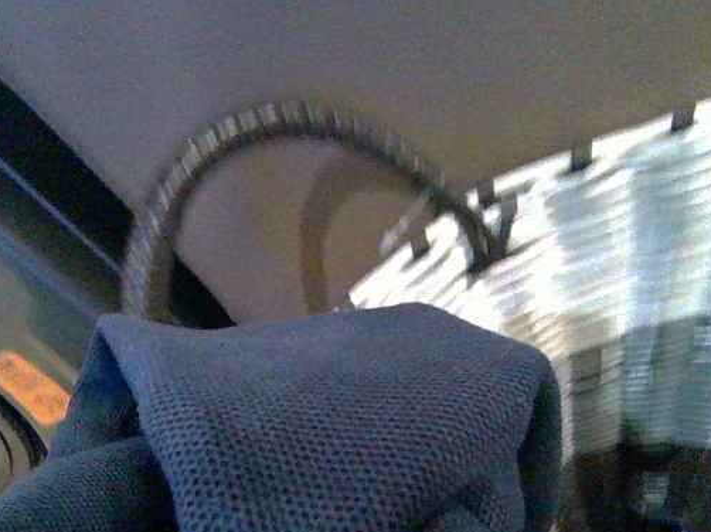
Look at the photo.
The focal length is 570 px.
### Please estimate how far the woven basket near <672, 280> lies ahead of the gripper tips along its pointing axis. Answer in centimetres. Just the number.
15.9

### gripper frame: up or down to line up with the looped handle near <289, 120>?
up

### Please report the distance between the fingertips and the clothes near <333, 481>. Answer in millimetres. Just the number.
42

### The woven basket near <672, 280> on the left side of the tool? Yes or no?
No

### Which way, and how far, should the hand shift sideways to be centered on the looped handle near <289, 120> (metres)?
left 0.021

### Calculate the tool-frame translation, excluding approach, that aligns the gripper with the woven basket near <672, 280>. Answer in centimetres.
right 14.5, down 3.2

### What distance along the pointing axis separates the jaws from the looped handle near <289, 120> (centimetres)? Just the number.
10.9

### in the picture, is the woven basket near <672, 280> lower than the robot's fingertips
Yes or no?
No

